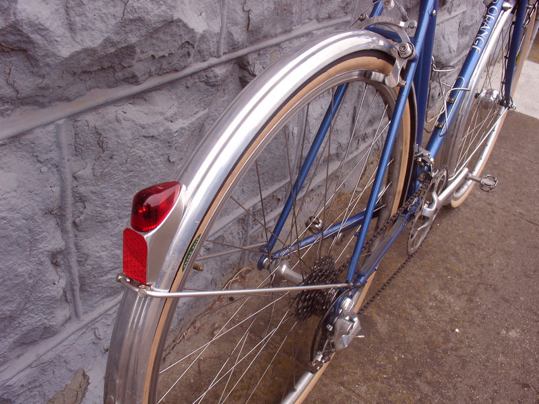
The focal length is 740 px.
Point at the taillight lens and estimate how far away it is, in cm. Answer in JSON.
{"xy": [135, 256], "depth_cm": 70.4}
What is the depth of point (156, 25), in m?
0.843
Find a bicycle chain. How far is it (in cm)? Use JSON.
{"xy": [379, 231], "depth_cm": 112.0}
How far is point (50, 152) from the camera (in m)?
0.818
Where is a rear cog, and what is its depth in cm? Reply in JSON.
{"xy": [319, 295], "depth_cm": 98.2}
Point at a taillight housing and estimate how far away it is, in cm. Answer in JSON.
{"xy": [142, 236], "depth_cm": 69.2}
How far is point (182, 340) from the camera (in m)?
1.168
